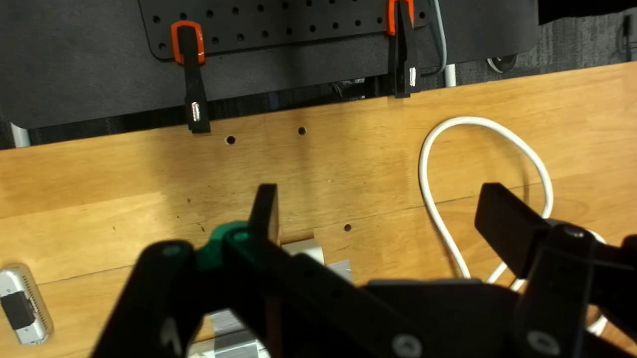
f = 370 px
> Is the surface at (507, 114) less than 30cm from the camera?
No
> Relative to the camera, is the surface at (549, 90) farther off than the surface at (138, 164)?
Yes
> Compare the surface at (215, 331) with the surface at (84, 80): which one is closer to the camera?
The surface at (84, 80)
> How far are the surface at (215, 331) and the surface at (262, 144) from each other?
Around 23.1cm
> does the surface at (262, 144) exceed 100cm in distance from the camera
No
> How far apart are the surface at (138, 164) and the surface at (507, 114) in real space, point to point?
Around 44.9cm
